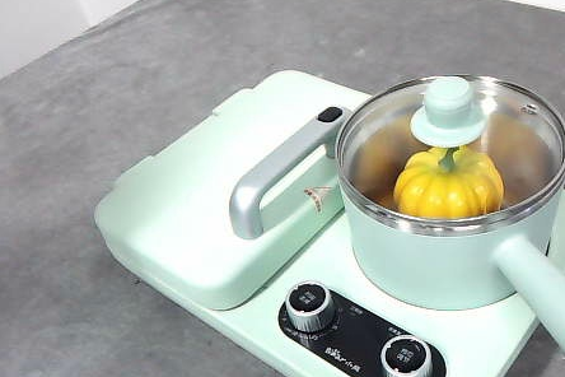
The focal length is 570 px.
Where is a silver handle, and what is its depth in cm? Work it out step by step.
Position in the image: (321, 130)
Edge pixels: (233, 225), (343, 107)
Size in pixels = sqrt((343 - 233)**2 + (225 - 107)**2) = 161 px
True size ~ 13.2 cm
Distance from the camera = focal length * true size / size in pixels = 570 * 13.2 / 161 = 46.7 cm
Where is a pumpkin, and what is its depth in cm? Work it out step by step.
Position in the image: (444, 182)
Edge pixels: (395, 187), (500, 179)
Size in pixels = sqrt((500 - 395)**2 + (187 - 179)**2) = 105 px
True size ~ 7.8 cm
Distance from the camera = focal length * true size / size in pixels = 570 * 7.8 / 105 = 42.3 cm
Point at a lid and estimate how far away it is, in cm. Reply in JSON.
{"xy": [502, 119], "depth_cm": 42.2}
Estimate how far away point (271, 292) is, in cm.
43.8
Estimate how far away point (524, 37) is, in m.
0.739
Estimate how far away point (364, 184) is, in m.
0.428
